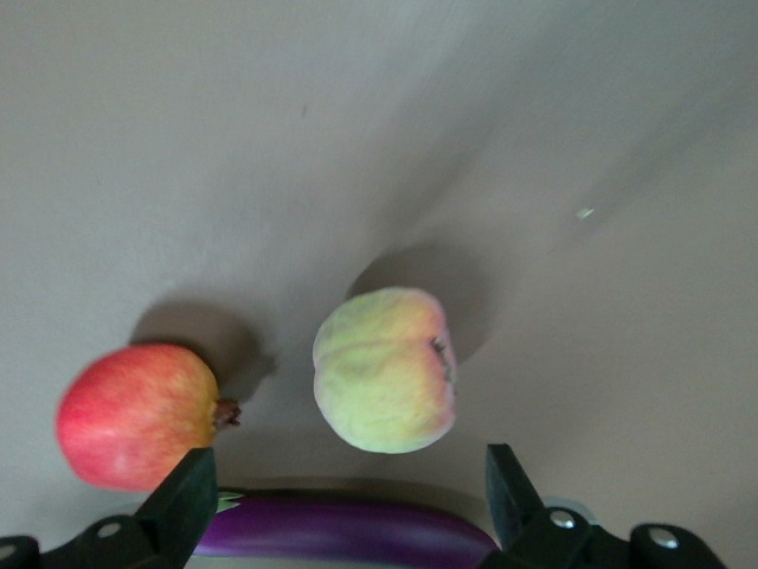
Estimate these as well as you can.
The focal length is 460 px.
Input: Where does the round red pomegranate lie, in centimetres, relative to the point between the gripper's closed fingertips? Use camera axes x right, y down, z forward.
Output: (-10.1, -0.5, 5.1)
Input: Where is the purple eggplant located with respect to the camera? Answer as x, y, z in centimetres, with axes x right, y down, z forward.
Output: (-5.5, 15.4, 29.5)
